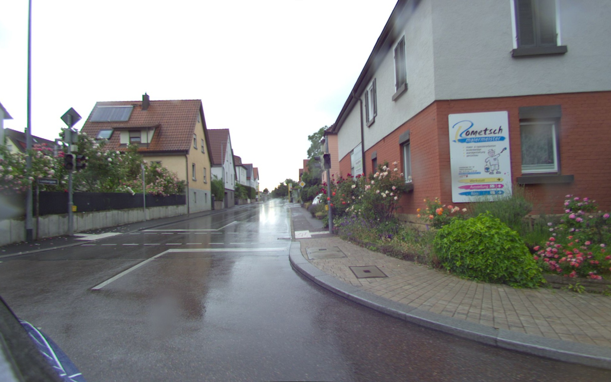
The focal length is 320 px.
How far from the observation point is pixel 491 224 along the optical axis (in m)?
5.51

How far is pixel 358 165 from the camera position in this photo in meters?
16.1

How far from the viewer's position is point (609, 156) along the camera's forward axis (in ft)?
22.8

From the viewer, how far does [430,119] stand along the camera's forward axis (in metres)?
7.73

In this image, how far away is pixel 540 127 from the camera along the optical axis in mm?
7468

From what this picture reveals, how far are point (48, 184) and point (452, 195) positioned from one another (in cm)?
1259

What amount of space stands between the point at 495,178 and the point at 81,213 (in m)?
14.6

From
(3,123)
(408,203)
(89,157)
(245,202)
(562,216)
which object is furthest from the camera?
(245,202)

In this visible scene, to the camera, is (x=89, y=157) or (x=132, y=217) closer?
(x=89, y=157)

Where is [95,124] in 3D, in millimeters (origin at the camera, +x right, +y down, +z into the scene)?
(-18209, -5632, 28164)

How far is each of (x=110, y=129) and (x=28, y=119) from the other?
19544mm

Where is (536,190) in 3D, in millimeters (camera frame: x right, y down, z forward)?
(5181, 21, 6983)

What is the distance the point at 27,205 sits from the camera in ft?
32.8

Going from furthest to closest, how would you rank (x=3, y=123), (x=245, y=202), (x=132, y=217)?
1. (x=245, y=202)
2. (x=3, y=123)
3. (x=132, y=217)

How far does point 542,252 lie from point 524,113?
3.43 meters

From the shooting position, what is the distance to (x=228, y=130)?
146 feet

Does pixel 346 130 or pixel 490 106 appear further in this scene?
pixel 346 130

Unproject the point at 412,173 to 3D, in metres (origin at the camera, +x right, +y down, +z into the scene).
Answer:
(3.17, -0.43, 8.99)

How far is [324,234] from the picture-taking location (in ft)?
40.1

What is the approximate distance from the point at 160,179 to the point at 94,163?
9.09 m

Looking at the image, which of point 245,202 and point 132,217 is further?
point 245,202

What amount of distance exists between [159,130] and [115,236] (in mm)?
17366

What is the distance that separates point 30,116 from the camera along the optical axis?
33.5 feet
